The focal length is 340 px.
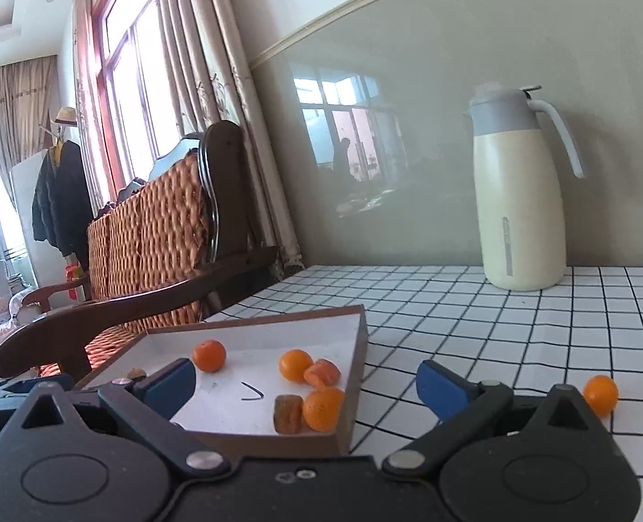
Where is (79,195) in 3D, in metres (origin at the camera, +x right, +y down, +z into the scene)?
(-1.631, -0.475, 1.879)

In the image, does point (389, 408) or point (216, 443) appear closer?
point (216, 443)

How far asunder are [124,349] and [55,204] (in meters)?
2.127

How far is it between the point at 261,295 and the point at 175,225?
1.214 feet

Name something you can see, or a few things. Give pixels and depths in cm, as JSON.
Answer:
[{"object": "wicker bench", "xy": [150, 244], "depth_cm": 100.1}, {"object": "checked tablecloth", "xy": [476, 318], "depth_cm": 38.5}, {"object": "cream jug", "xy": [520, 190], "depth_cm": 38.3}]

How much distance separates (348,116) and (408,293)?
0.393 m

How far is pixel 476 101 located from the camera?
1.307 ft

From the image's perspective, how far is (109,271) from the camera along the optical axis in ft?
4.605

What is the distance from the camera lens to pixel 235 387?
35.3cm

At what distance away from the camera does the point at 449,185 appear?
1.906 ft

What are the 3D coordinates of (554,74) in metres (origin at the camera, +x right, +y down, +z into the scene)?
(0.370, -0.302, 0.390)

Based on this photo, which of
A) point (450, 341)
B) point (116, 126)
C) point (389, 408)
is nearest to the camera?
point (389, 408)

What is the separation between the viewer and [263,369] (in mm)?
379

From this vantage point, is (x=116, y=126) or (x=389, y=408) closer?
(x=389, y=408)

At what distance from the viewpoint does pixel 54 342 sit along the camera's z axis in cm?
43.3

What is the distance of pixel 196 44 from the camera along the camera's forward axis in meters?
0.790

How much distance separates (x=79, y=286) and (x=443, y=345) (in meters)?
2.553

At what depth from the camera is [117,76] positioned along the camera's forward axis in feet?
5.483
